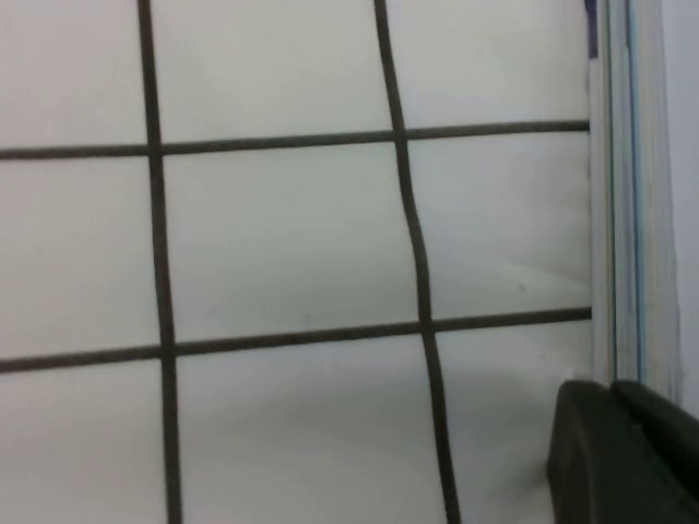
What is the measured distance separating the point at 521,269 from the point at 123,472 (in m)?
0.101

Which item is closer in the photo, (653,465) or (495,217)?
(653,465)

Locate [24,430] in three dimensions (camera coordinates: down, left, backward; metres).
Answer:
(0.033, 0.066, -0.136)

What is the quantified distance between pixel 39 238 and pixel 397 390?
86 millimetres

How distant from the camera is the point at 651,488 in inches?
3.10

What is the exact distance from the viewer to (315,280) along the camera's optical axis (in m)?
0.152

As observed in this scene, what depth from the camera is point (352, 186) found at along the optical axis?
0.159 m

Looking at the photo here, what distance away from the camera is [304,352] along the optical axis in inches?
5.84

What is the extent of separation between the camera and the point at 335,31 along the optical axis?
0.168 m

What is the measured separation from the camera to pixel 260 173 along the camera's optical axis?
0.156 metres

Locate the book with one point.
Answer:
(624, 185)

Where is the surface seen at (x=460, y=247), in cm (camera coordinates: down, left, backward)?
(-0.6, -2.8, -16.0)

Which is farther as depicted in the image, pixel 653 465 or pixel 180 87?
pixel 180 87

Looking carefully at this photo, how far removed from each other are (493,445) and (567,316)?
0.036 metres

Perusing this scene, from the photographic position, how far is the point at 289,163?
0.518ft

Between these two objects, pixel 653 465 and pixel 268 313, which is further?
pixel 268 313

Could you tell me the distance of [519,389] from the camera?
0.154 metres

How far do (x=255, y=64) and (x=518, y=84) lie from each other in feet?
0.222
